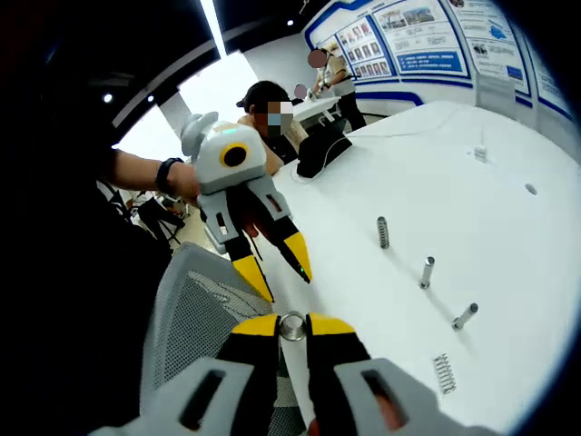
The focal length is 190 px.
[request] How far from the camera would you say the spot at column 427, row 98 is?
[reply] The spot at column 427, row 98 sits about 161.6 cm away.
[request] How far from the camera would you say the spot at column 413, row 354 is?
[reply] The spot at column 413, row 354 sits about 15.0 cm away.
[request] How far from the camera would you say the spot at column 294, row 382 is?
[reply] The spot at column 294, row 382 sits about 18.4 cm away.
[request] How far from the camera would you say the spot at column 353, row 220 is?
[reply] The spot at column 353, row 220 sits about 35.5 cm away.
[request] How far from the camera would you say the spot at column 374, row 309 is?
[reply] The spot at column 374, row 309 sits about 21.9 cm away.
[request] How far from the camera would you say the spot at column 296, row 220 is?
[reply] The spot at column 296, row 220 sits about 43.6 cm away.
